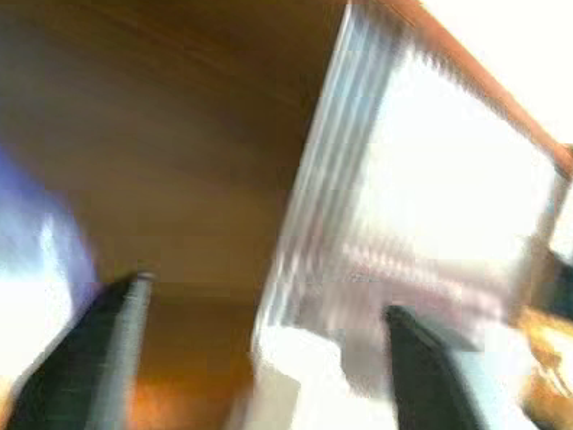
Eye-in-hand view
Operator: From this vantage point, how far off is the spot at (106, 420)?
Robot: 7.6 cm
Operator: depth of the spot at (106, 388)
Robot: 8.0 cm
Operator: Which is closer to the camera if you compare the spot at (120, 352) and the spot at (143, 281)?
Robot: the spot at (120, 352)
